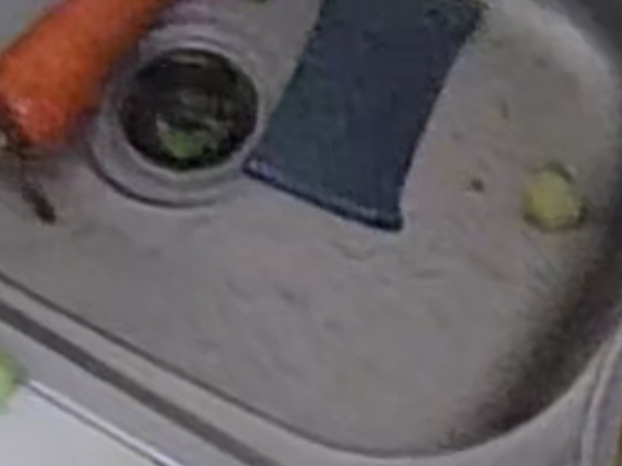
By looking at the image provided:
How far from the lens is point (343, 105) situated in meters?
0.904

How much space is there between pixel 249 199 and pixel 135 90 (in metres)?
0.104

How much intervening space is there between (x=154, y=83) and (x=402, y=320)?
0.200 m

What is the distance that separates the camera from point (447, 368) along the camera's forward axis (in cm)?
85.4

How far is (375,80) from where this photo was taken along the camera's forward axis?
911mm

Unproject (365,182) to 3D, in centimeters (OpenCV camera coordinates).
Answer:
(2.9, -2.7, 88.8)

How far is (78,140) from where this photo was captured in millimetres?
868

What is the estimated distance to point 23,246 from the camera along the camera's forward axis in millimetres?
836

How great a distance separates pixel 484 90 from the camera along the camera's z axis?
35.53 inches

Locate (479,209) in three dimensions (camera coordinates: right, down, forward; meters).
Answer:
(0.088, -0.013, 0.881)

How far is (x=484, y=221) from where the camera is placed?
0.880m

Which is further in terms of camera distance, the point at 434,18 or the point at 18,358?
the point at 434,18

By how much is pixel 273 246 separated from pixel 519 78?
0.163 m

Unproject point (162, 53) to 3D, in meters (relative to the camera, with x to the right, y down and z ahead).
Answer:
(-0.082, -0.099, 0.911)

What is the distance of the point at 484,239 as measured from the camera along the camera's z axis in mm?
877

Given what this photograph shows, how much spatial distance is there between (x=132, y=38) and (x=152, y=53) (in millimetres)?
14

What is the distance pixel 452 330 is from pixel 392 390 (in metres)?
0.044

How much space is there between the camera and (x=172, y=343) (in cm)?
84.2

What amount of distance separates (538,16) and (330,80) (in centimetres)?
11.8
